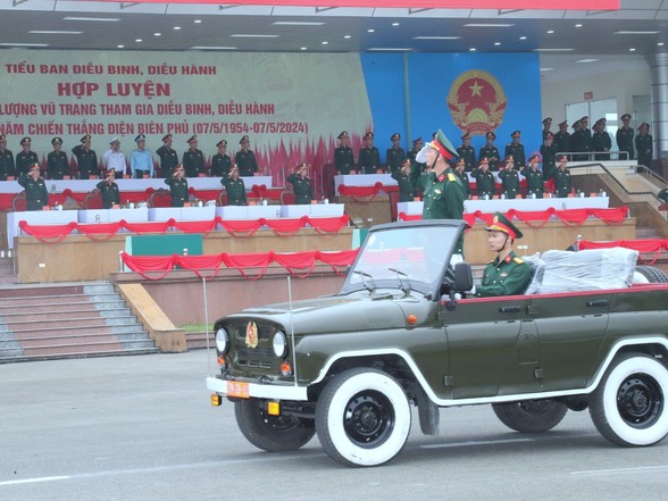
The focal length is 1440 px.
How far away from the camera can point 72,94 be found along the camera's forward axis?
39645mm

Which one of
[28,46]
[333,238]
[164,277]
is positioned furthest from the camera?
[28,46]

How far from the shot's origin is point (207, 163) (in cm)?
4039

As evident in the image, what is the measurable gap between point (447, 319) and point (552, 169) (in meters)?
29.6

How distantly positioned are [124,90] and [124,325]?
16515 mm

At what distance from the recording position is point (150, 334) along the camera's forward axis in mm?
24462

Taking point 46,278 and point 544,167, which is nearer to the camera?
point 46,278

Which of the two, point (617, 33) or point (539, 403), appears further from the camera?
point (617, 33)

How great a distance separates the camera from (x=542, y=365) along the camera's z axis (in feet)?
35.9

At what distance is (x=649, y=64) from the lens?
47.5 m

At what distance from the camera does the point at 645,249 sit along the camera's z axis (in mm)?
31497

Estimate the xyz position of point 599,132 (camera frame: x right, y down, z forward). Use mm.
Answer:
(8463, -3769, 45821)

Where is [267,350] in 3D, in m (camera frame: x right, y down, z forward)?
(-0.49, 0.73, 10.49)

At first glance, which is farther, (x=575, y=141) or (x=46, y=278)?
(x=575, y=141)

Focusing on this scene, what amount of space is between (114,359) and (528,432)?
38.8 ft

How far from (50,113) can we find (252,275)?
13647 millimetres

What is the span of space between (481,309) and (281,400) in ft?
5.44

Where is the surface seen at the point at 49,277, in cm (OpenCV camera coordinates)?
(-578, 55, 2922)

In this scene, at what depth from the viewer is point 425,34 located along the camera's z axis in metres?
40.0

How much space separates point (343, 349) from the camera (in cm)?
1029

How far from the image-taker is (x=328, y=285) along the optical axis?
2880 cm

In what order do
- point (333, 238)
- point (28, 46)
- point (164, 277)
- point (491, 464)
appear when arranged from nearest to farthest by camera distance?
1. point (491, 464)
2. point (164, 277)
3. point (333, 238)
4. point (28, 46)

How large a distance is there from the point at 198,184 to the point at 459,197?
81.5 feet
